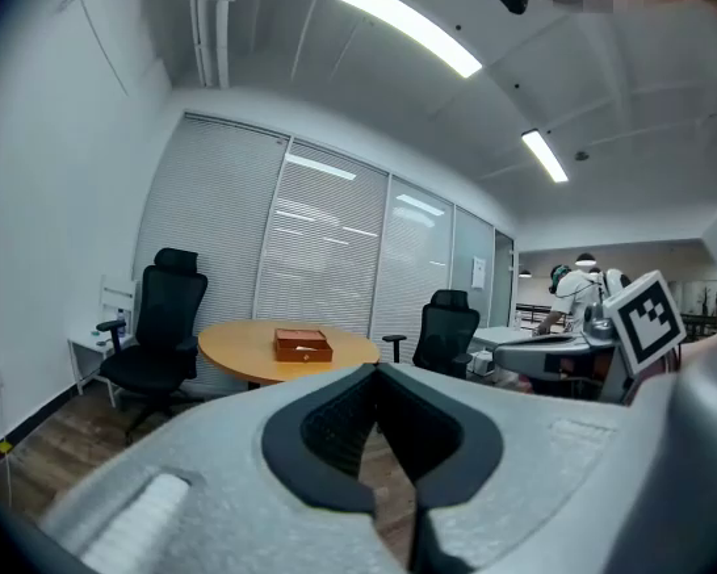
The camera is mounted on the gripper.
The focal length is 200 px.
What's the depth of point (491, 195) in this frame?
About 2.903 m.

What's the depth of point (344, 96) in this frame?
About 1.721 m.

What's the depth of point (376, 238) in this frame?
About 2.019 m.

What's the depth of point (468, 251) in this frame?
About 2.626 m.

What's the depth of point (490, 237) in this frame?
About 2.872 m.

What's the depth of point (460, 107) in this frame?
About 1.833 m.

